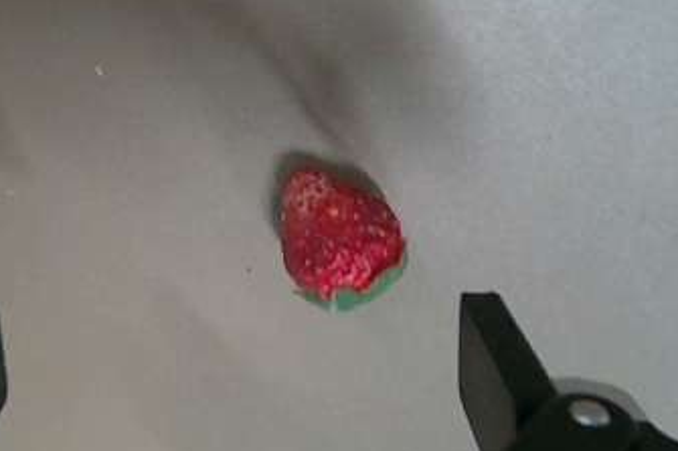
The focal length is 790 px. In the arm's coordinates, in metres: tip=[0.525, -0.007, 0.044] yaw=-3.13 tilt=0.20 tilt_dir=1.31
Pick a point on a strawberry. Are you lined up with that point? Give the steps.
Strawberry: pixel (343, 237)
Going straight down, the gripper lands at: (248, 265)
Error right in the image ≈ 0.025 m
Error up in the image ≈ 0.017 m
Image right, in the arm's axes = (cos(yaw), sin(yaw)) = (cos(-3.13), sin(-3.13)) = (-1.000, -0.012)
Image up, in the arm's axes = (-sin(yaw), cos(yaw)) = (0.012, -1.000)
Move = error right * image right + error up * image up = 0.025 * (-1.000, -0.012) + 0.017 * (0.012, -1.000) = (-0.025, -0.017) m
New position = tip + move = (0.525, -0.007) + (-0.025, -0.017) = (0.500, -0.024) m
Length of the move = sqrt((-0.025)^2 + (-0.017)^2) = 0.030 m
Lined up (within 0.02 m)? 0.030 >= 0.02, so no
